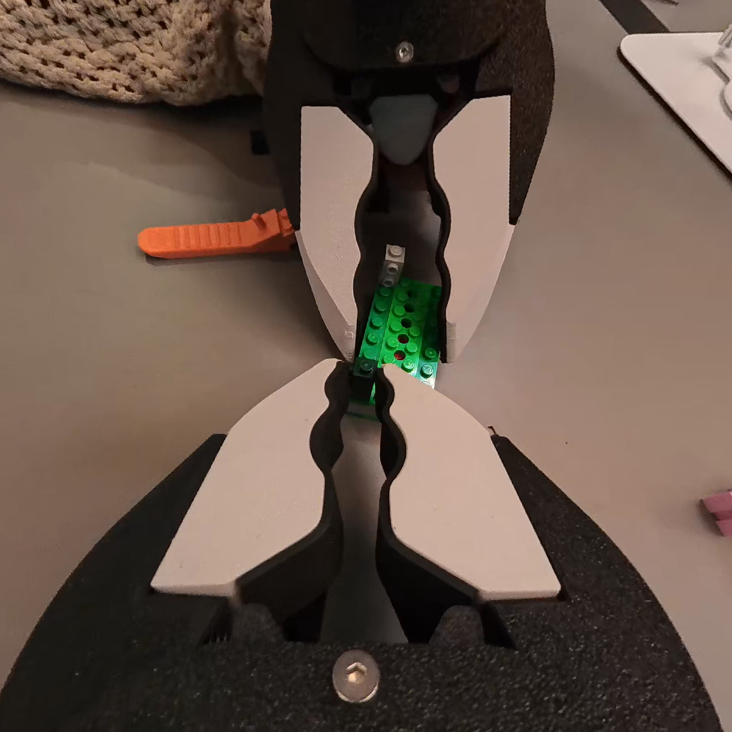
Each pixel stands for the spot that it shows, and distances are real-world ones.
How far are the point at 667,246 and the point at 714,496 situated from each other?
151 mm

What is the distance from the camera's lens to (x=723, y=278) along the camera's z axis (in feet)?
0.785

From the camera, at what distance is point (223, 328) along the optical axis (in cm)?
17.6

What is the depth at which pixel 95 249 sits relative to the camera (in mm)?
186

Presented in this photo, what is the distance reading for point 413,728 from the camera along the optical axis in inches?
1.64

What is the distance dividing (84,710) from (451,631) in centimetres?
4.8

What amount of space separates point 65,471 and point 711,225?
36.5cm

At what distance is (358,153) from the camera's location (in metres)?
0.149

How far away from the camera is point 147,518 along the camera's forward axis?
7.1 cm

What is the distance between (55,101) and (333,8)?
0.602 feet

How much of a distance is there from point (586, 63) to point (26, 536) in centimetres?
45.5

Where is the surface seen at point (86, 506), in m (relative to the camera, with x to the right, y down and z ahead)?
(-0.097, 0.049, 0.134)

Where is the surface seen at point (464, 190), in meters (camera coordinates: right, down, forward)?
(0.034, -0.060, 0.148)

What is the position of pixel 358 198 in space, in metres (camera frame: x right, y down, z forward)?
(-0.003, -0.059, 0.151)

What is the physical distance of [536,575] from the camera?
0.206 feet

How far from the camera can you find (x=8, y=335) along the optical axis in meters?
0.160

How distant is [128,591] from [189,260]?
0.534 ft

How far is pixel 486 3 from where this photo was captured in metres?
0.136
